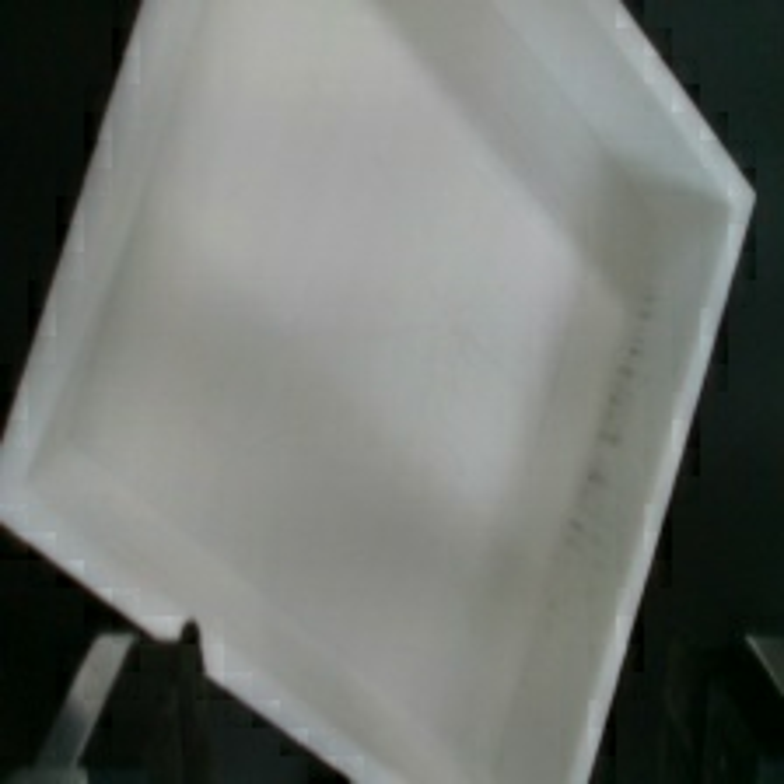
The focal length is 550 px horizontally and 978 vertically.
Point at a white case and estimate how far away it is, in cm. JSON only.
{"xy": [386, 351], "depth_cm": 12.7}
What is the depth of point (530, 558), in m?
0.139
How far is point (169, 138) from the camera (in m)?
0.113
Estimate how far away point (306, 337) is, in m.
0.122
